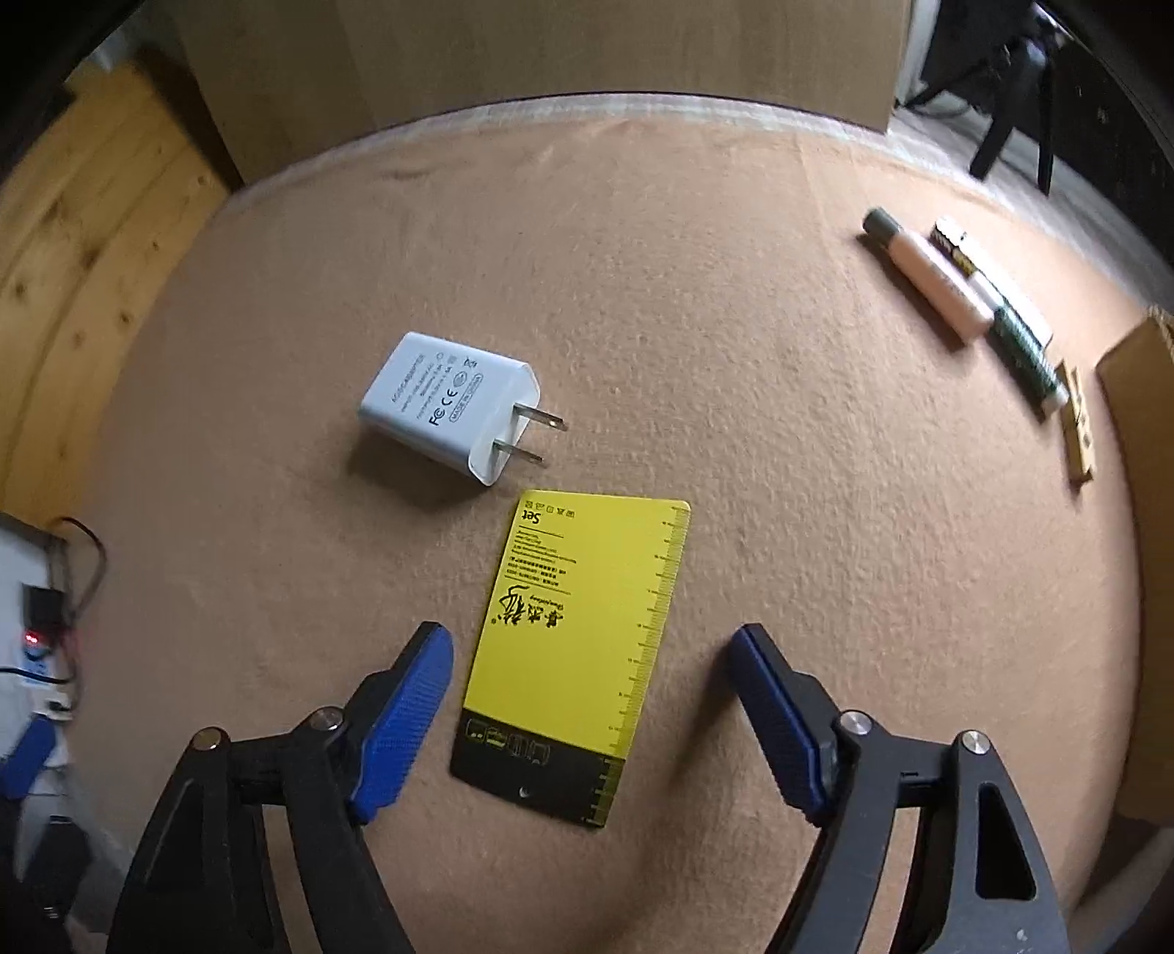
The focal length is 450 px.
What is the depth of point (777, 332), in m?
0.138
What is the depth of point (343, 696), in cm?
12.4
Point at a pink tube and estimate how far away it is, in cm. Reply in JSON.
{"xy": [932, 283], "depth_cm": 12.5}
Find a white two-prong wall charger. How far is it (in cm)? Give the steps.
Location: (448, 408)
Edge pixels: (434, 460), (492, 353)
Size in the image = √((492 - 434)² + (460 - 353)²) = 122 px
Actual size ≈ 3.5 cm
Depth = focal length × actual size / size in the image = 450 × 3.5 / 122 = 12.9 cm
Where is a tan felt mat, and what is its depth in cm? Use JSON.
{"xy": [734, 368], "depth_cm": 13.7}
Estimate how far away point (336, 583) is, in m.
0.134
